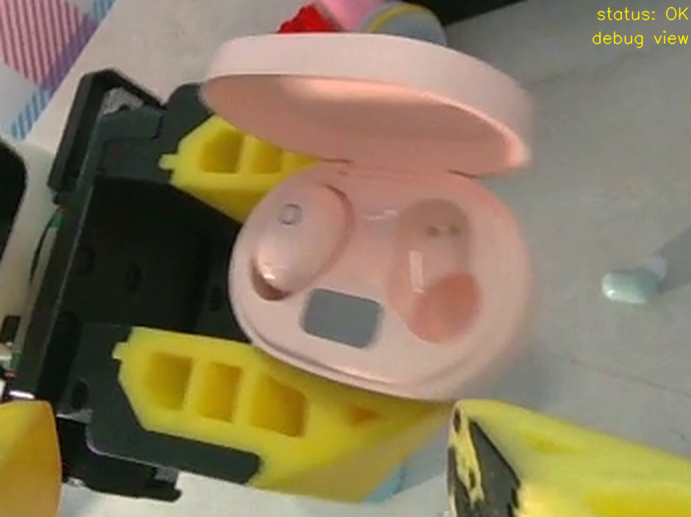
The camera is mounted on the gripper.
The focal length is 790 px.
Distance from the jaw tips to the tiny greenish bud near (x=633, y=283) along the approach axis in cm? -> 20.9 centimetres
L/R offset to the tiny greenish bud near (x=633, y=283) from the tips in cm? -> Right by 16.7 centimetres
